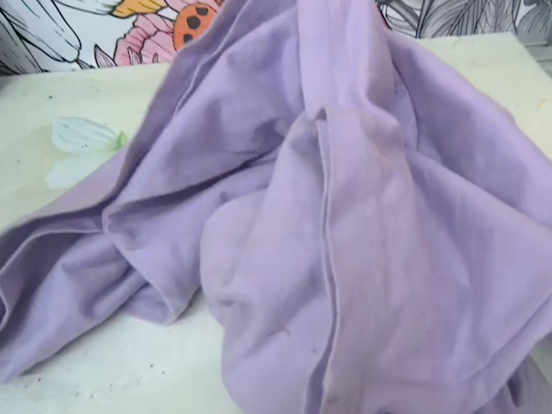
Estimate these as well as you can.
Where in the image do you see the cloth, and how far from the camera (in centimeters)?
<355, 234>, 14.0 cm

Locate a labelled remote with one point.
Not in frame.

